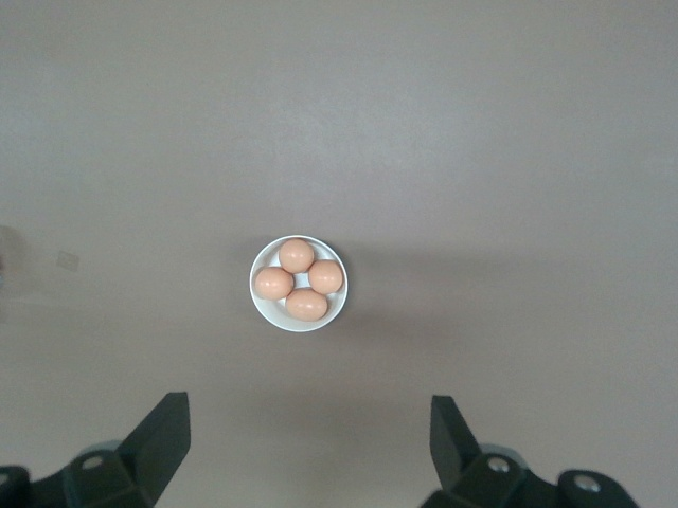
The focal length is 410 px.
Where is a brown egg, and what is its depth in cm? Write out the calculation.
Position in the image: (307, 306)
Opposite edges: (286, 304), (326, 304)
Apparent span = 326 - 286 = 40 px
Real span ≈ 4.9 cm
Depth = focal length × real span / apparent span = 410 × 4.9 / 40 = 50.2 cm
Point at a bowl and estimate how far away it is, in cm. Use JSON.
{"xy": [271, 309], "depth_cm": 51.4}
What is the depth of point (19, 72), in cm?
51.7
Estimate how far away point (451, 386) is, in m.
0.551
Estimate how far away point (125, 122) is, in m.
0.519
